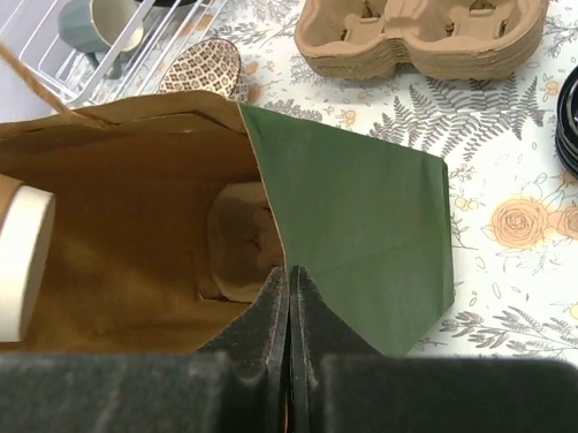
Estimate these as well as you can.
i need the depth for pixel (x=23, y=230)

about 16.4 cm

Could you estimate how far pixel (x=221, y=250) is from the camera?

about 35.3 cm

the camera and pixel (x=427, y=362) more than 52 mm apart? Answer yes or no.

no

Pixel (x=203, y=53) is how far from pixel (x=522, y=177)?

about 37.2 cm

